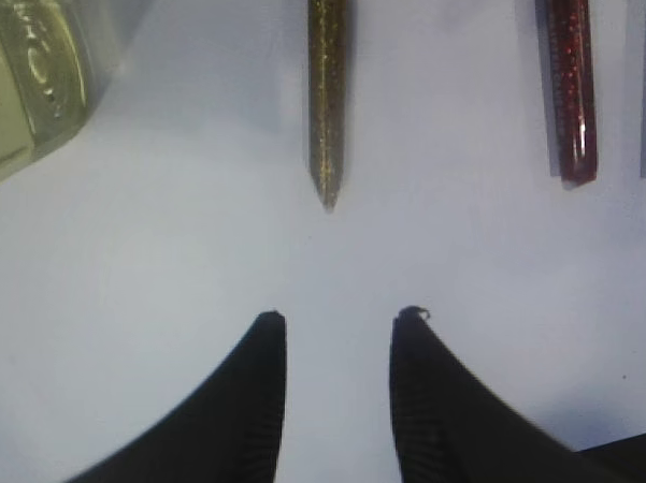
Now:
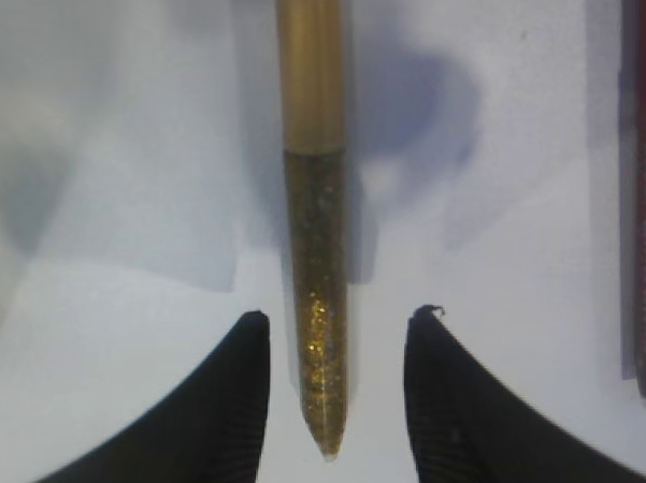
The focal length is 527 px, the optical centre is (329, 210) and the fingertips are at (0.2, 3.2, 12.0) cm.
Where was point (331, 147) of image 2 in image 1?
out of view
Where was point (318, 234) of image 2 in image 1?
[327, 4]
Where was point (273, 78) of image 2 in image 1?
out of view
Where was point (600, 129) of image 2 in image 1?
out of view
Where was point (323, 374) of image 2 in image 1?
[326, 125]
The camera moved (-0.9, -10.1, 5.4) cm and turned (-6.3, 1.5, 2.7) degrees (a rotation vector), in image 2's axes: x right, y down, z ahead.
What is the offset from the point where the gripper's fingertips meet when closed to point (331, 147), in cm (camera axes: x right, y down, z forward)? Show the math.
In image 1: out of view, so can't triangulate
Depth ~ 11.5 cm
Right of the camera = (x - centre x) * depth / focal length = (331 - 329) * 11.5 / 527 = 0.0 cm
Down from the camera = (y - centre y) * depth / focal length = (147 - 210) * 11.5 / 527 = -1.4 cm
From the fingertips = (right, down, depth) - fingertips = (0.0, -1.4, 11.5) - (0.2, 3.2, 12.0) = (-0.2, -4.6, -0.5) cm
Is that point where the fingertips would close? no
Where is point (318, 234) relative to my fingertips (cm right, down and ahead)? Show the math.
In image 1: (327, 4)
Lens distortion: small
Without the rotation = (327, 4) rotated by (6.3, -1.5, -2.7) degrees = (301, -66)
Shift in y = -66 - 234 = -300 px
Pixels from centre = -66 - 210 = -276 px
Depth = (focal length * move down - pixels from centre * move ahead) / shift = (527 * (-10.1) - (-276) * 5.4) / (-300) = (-5322.7 - (-1490.4)) / (-300) = -3832.3 / (-300) = 12.8 cm
Right of the camera = (x - centre x) * depth / focal length = (318 - 329) * 12.8 / 527 = -0.3 cm
Down from the camera = (y - centre y) * depth / focal length = (234 - 210) * 12.8 / 527 = 0.6 cm
From the fingertips = (right, down, depth) - fingertips = (-0.3, 0.6, 12.8) - (0.2, 3.2, 12.0) = (-0.5, -2.6, 0.8) cm
Is that point where the fingertips would close? no
